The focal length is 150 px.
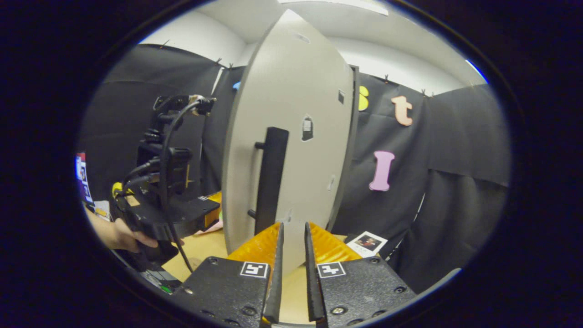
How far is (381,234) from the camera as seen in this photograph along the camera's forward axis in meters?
0.814

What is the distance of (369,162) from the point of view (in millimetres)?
886

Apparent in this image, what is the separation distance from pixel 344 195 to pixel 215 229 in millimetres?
757

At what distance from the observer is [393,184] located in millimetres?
834

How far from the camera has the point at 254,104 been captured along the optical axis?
15.3 cm

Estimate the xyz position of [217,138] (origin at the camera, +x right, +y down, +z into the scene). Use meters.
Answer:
(-0.567, -0.250, 0.972)

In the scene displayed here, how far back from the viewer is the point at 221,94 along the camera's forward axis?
95.7cm

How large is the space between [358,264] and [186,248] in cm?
52.6

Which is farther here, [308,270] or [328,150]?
[328,150]

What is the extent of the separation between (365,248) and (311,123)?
637 millimetres

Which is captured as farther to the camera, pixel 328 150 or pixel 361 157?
pixel 361 157

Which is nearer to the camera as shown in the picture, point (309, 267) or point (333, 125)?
point (309, 267)

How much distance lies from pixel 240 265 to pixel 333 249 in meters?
0.066

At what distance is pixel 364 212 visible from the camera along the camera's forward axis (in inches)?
33.69

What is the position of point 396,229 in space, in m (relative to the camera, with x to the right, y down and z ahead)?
(0.775, 0.528, 0.786)

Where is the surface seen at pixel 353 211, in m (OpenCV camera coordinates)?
(0.406, 0.327, 0.863)

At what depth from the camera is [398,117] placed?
2.804ft

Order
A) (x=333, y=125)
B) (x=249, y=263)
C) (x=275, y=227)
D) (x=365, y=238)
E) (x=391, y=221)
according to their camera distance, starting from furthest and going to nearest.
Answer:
1. (x=391, y=221)
2. (x=365, y=238)
3. (x=333, y=125)
4. (x=275, y=227)
5. (x=249, y=263)

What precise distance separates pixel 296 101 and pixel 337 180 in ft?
0.950

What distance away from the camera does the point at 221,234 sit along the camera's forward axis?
1.545 feet

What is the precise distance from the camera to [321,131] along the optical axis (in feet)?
0.906

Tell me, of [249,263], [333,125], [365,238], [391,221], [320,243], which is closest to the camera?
[249,263]

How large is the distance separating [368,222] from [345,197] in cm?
28.1
